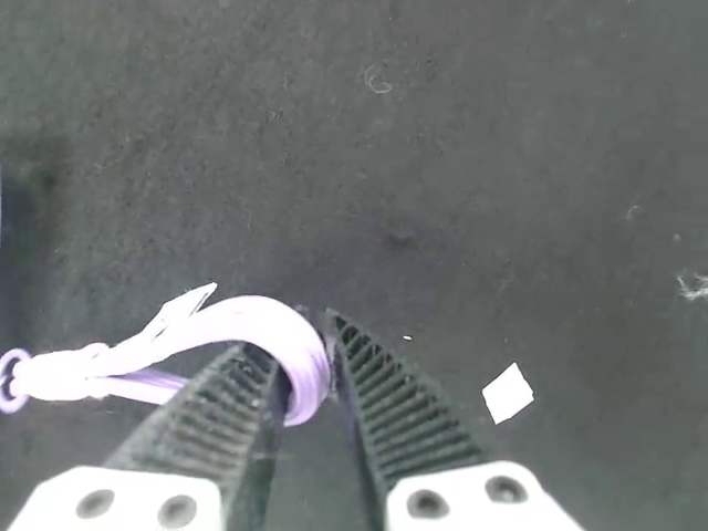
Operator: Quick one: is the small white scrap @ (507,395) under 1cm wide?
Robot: no
